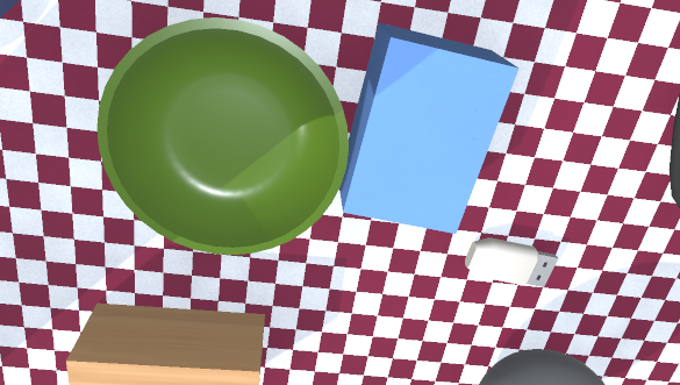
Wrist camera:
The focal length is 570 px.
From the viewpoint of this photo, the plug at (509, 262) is 0.220 metres away.
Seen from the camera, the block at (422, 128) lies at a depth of 0.175 metres.
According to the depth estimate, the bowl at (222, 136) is 0.196 metres from the camera.
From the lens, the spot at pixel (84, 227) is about 0.211 metres away.
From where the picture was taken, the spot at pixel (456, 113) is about 0.174 metres away.
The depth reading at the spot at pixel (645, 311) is 0.245 metres.
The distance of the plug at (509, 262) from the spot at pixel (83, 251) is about 0.165 metres.
